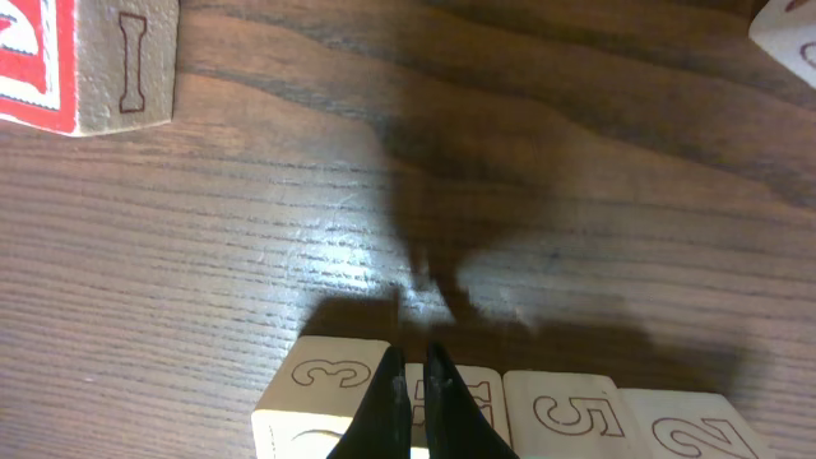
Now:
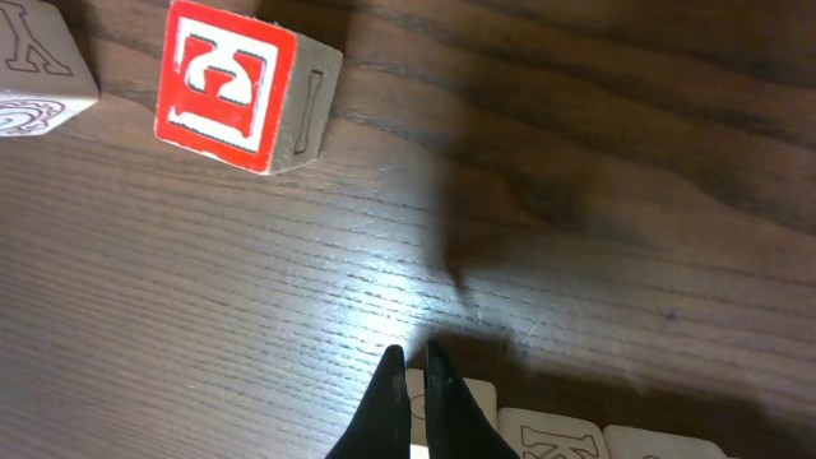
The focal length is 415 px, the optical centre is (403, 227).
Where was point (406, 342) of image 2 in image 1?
[296, 308]
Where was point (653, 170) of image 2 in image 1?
[519, 102]
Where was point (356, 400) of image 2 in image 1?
[257, 375]
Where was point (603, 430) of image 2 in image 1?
[503, 376]
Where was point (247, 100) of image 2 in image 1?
[35, 48]
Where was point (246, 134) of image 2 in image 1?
[43, 89]
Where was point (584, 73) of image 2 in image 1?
[436, 0]
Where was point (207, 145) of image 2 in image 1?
[4, 107]
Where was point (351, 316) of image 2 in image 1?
[237, 287]
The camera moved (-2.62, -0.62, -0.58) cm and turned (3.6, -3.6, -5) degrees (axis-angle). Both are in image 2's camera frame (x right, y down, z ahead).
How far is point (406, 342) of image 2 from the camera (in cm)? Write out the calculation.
Match in image 1: (296, 308)
Lens distortion: small
Without the rotation = (296, 308) rotated by (-3.6, 3.6, 5) degrees = (314, 325)
Disparity in x = 314 - 406 = -92 px
Pixels from centre = 314 - 403 = -89 px
Depth = (focal length × move right - pixels from centre × move ahead) / disparity = (415 × (-2.62) - (-89) × (-0.58)) / (-92) = (-1087.3 - 51.62) / (-92) = -1138.92 / (-92) = 12.4 cm
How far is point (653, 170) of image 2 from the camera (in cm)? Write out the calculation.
Match in image 1: (519, 102)
Lens distortion: small
Without the rotation = (519, 102) rotated by (-3.6, 3.6, 5) degrees = (555, 139)
Disparity in x = 555 - 653 = -98 px
Pixels from centre = 555 - 403 = 152 px
Depth = (focal length × move right - pixels from centre × move ahead) / disparity = (415 × (-2.62) - 152 × (-0.58)) / (-98) = (-1087.3 - (-88.16)) / (-98) = -999.14 / (-98) = 10.2 cm
